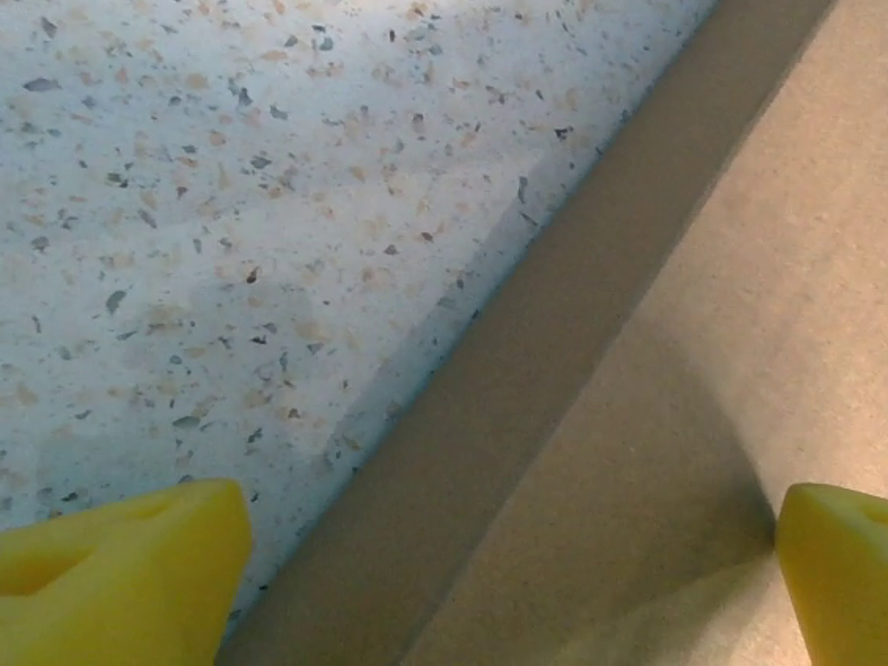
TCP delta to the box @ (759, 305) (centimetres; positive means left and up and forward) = -3.9, +2.6, +1.8
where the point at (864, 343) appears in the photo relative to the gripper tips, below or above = above
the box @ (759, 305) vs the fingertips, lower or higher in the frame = higher
